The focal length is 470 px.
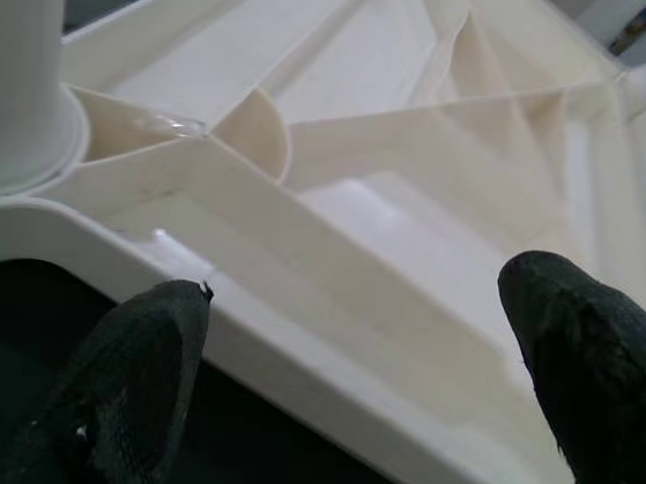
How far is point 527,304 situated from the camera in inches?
3.12

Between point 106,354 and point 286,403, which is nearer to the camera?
point 106,354

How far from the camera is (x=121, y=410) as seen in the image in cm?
6.5

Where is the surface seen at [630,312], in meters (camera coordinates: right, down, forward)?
(0.045, 0.010, 0.069)

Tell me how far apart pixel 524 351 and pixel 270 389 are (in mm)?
59

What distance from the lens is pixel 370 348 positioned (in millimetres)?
144

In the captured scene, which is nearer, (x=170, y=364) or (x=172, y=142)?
(x=170, y=364)

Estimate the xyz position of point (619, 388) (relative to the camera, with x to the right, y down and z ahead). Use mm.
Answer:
(42, 21, 67)

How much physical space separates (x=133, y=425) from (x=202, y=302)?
2.4 centimetres

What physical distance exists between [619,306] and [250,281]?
0.093 m

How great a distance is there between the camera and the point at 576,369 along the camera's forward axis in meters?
0.076

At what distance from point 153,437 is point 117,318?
0.020 meters

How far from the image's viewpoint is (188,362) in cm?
7.9

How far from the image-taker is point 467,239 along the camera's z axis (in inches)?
7.75

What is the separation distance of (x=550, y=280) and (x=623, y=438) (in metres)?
0.025

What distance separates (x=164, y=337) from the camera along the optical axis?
7.5cm

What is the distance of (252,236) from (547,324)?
0.085 metres

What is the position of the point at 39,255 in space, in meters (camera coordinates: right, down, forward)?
(-0.065, 0.003, 0.107)

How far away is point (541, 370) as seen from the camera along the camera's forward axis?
0.248 ft

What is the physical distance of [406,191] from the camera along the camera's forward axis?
19.2 cm
